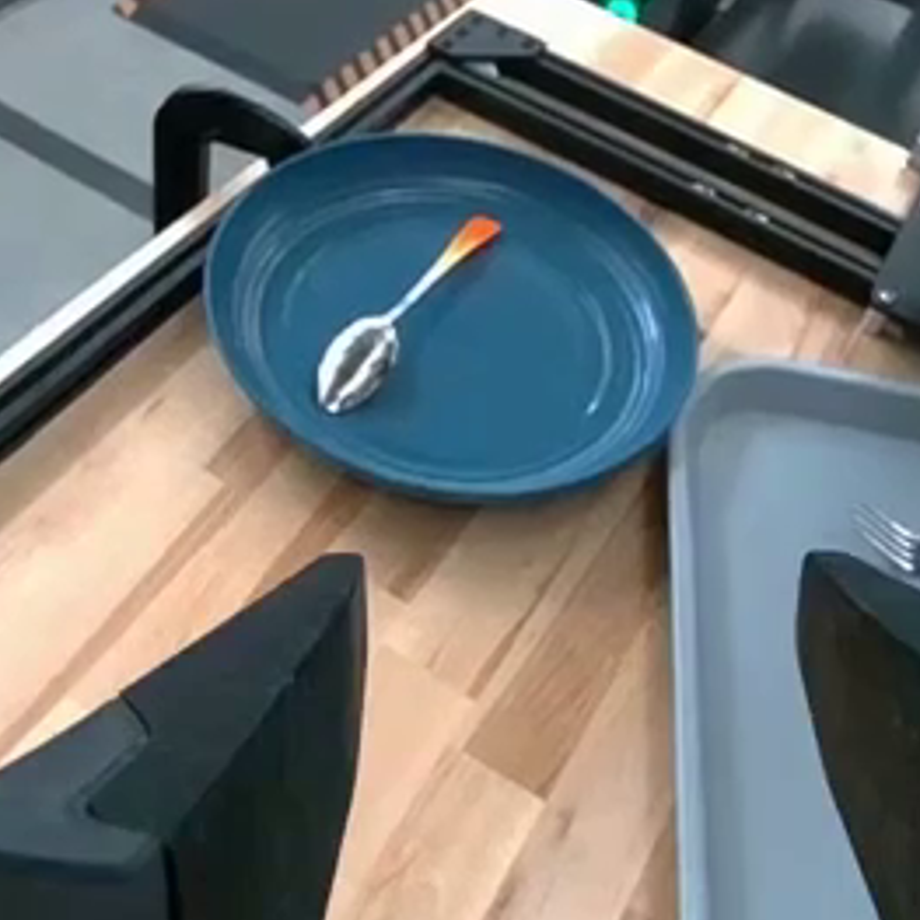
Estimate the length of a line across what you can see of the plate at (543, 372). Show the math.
True size ~ 24.5 cm
Opposite edges: (211, 320), (694, 320)
Size in the image = 694 - 211 = 483 px
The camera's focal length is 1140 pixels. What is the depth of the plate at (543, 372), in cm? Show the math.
Depth = focal length * true size / size in the image = 1140 * 24.5 / 483 = 57.8 cm
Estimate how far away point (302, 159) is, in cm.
61.9
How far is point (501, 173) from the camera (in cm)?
65.4
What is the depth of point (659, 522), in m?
0.547
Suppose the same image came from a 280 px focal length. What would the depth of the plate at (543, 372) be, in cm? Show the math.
Depth = focal length * true size / size in the image = 280 * 24.5 / 483 = 14.2 cm
